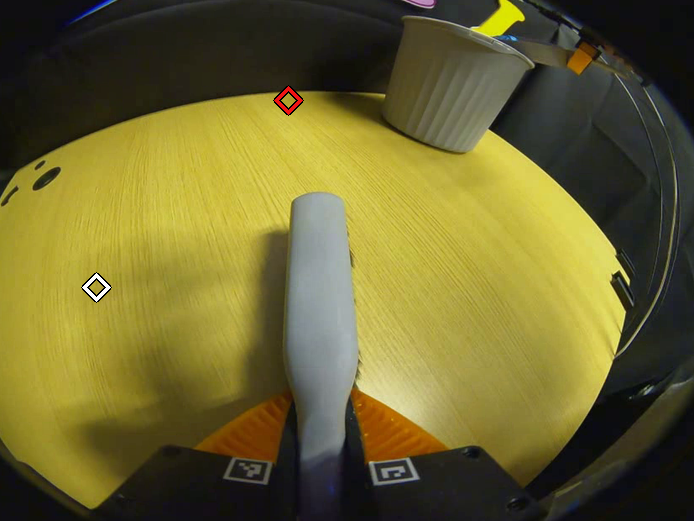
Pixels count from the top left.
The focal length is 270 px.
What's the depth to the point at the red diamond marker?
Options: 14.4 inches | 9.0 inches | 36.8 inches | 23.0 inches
14.4 inches
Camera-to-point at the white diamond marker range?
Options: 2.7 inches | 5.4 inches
5.4 inches
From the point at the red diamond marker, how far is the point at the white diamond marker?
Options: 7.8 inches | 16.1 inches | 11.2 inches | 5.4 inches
16.1 inches
